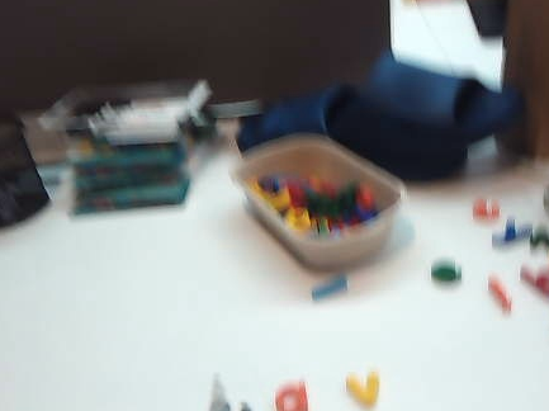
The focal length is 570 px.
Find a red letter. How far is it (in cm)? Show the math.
Position in the image: (293, 400)
Endpoints: (274, 400), (308, 400)
Apparent span = 308 − 274 = 34 px
True span ≈ 2.3 cm
Depth = focal length × true span / apparent span = 570 × 2.3 / 34 = 38.6 cm
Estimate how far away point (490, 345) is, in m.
0.400
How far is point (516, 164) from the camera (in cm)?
60.3
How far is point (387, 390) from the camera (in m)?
0.380
